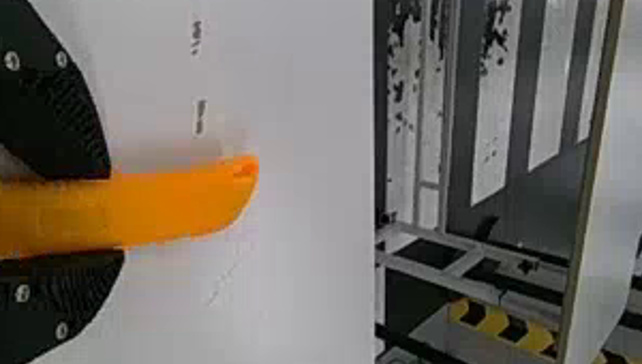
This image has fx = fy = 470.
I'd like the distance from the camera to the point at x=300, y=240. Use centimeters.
27.3 centimetres

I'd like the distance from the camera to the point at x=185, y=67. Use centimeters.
19.8 centimetres

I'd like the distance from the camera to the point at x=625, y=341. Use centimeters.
208.4 centimetres

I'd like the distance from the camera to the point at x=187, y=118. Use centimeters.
20.3 centimetres

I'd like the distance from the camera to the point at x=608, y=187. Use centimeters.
85.3 centimetres

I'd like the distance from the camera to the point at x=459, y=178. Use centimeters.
203.8 centimetres

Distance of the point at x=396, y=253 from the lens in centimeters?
183.5 centimetres

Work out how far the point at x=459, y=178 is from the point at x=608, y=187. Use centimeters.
118.8 centimetres

